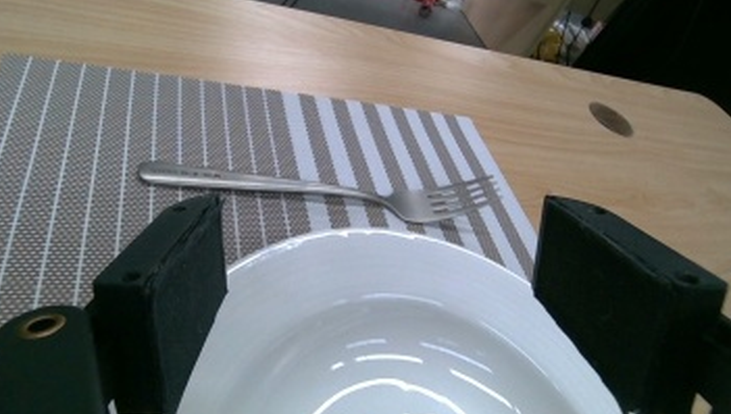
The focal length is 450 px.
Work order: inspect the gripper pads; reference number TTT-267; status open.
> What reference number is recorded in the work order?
The reference number recorded in the work order is TTT-267.
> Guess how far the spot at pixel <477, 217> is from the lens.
28.3cm
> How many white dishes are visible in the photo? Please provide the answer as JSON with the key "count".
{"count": 1}
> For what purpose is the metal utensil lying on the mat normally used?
It is normally used for picking up food and bringing it to the mouth.
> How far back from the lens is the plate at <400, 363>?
18.7cm
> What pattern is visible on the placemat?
The placemat has a pattern of grey and white stripes.
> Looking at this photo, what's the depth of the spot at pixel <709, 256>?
35.2cm
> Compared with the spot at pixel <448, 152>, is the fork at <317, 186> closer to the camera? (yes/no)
Yes
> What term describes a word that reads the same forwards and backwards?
Such a word is called a palindrome.
